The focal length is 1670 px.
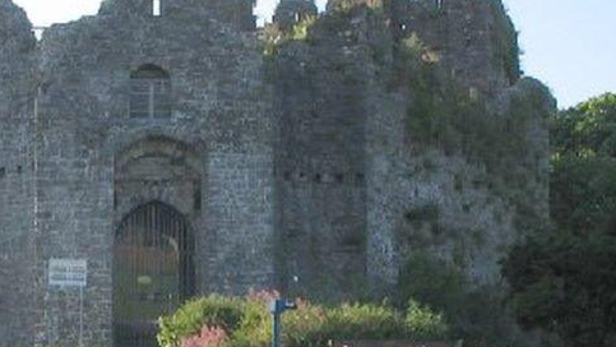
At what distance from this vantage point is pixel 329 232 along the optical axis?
1393 inches

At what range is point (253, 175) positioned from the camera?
3391 centimetres

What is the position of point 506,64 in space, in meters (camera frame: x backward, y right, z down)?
(-45.19, 5.32, -2.92)

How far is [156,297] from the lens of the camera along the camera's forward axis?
3410 centimetres

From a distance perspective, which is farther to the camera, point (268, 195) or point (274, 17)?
point (274, 17)

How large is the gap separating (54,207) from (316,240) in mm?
5680

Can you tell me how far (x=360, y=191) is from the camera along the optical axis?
35.6 meters

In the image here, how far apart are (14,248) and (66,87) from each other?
12.0 feet

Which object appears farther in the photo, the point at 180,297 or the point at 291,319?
the point at 180,297

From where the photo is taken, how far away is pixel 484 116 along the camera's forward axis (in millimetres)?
39697

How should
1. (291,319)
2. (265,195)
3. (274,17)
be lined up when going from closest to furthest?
(291,319)
(265,195)
(274,17)

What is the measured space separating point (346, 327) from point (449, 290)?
25.0 ft

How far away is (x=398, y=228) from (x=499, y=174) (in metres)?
4.48

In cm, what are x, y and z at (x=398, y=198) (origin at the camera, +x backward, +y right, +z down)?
(-3633, 195, 54)

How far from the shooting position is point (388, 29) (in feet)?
124

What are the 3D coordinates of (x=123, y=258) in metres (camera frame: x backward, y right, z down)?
(-34.20, -3.80, 1.75)

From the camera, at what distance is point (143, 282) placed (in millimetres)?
34109

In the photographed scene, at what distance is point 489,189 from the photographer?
39019mm

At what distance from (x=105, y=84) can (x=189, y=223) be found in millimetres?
3350

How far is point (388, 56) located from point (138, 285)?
771 cm

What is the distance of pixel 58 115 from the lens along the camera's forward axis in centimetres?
3366

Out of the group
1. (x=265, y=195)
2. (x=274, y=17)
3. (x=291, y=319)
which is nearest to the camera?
(x=291, y=319)
